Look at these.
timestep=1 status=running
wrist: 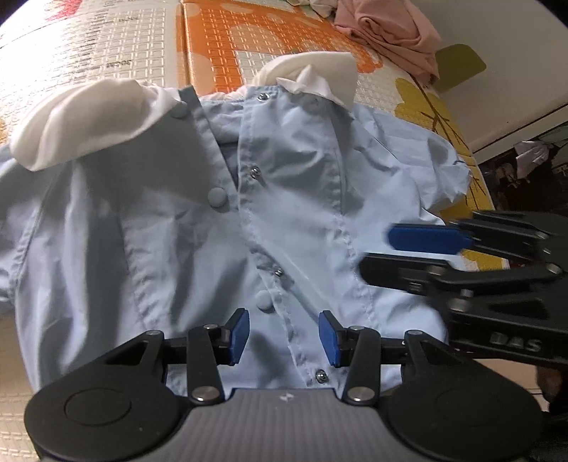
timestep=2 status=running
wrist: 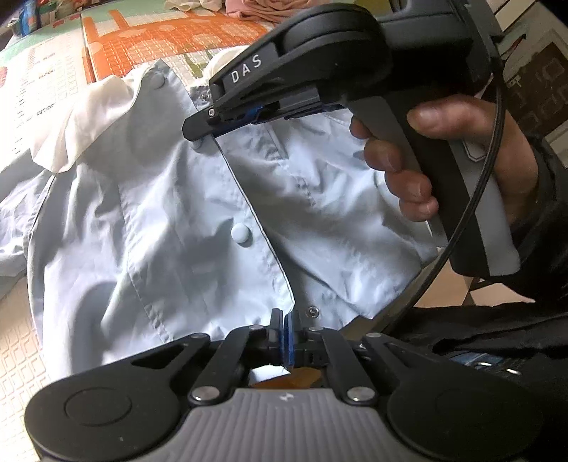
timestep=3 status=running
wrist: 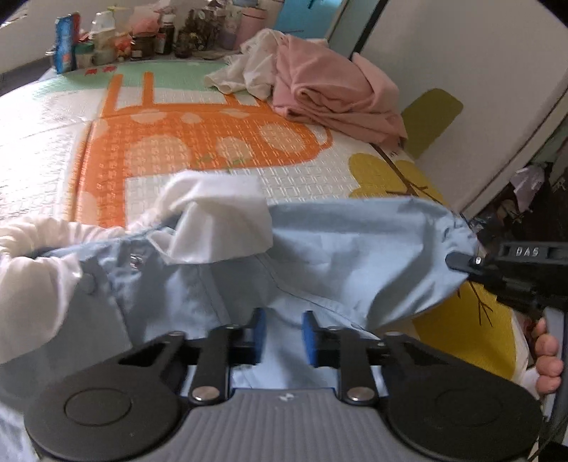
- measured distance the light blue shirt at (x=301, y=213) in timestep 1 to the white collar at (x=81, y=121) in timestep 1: 7.0 in
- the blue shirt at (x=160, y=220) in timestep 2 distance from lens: 6.6 in
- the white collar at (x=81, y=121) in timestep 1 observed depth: 4.1 in
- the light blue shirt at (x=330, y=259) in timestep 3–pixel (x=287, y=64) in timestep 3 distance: 16.3 in
